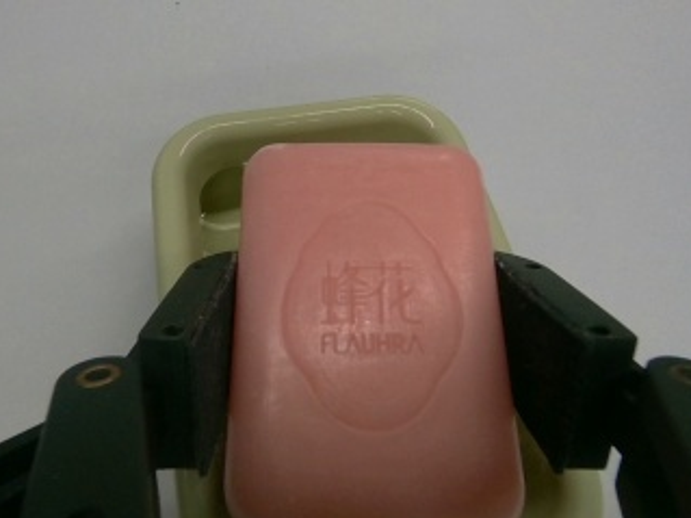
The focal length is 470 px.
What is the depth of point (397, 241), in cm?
8.1
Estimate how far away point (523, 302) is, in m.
0.080
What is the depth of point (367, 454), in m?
0.070
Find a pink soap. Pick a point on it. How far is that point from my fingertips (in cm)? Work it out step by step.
Where the fingertips would meet: at (352, 291), depth ≈ 11.4 cm
Pink soap: at (373, 417), depth ≈ 7.1 cm
Ahead = object depth − fingertip depth = 7.1 − 11.4 = -4.3 cm
Right of the fingertips ≈ 0.0 cm
Down from the fingertips ≈ 1.6 cm
Straight-line distance = √(ahead² + right² + down²) = √((-4.3)² + 0.0² + 1.6²) = 4.6 cm
